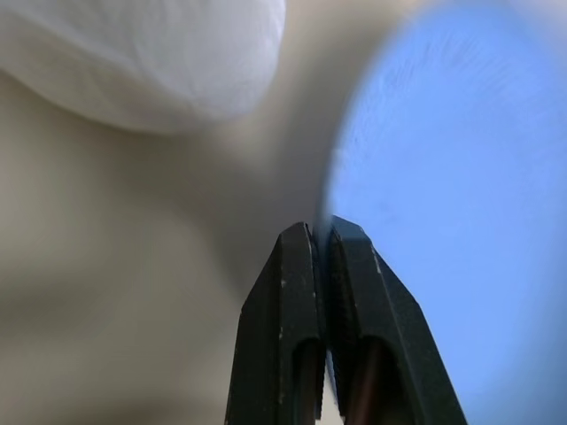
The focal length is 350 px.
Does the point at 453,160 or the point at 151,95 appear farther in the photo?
the point at 453,160

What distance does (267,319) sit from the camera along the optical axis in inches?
2.52

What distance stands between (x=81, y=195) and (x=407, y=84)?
11.3 cm

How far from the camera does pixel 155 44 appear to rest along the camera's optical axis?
7.3 cm

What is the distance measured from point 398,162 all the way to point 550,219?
11.6 centimetres

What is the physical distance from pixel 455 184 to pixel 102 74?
13.3 cm

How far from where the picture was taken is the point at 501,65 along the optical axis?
152 mm

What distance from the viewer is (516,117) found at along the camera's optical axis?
0.16 metres

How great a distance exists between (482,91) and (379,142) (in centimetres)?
6.4

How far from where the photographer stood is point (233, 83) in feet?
0.28

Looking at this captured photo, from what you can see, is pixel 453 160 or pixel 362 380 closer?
pixel 362 380

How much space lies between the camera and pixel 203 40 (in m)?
0.08

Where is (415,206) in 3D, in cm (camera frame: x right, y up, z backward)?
(5.1, 0.2, -13.2)

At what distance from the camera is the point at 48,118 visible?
0.09 meters

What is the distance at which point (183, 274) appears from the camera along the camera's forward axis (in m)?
0.10

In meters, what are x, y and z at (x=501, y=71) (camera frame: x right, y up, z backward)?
(0.098, 0.062, -0.152)
